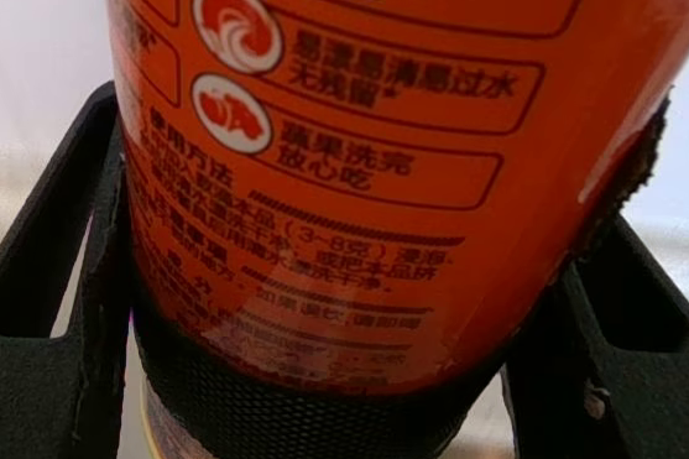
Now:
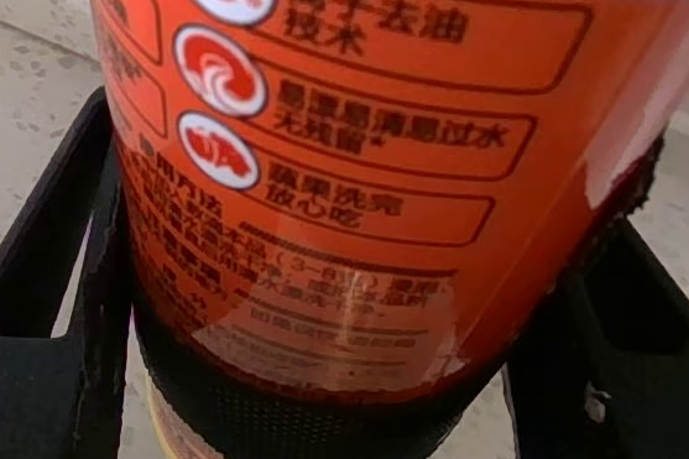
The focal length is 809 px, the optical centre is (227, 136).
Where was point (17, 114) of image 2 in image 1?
hidden
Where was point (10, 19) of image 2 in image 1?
hidden
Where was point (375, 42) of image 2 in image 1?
moved
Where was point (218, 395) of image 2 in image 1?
on the gripper
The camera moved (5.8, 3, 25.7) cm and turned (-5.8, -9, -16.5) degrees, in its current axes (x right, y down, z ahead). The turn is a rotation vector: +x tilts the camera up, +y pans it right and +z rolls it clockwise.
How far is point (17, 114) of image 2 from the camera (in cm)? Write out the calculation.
Same point in image 1: hidden, so can't triangulate
Depth by eye ≈ 21.6 cm
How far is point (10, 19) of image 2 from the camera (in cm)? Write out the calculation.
Same point in image 1: hidden, so can't triangulate
Depth by eye ≈ 22.6 cm
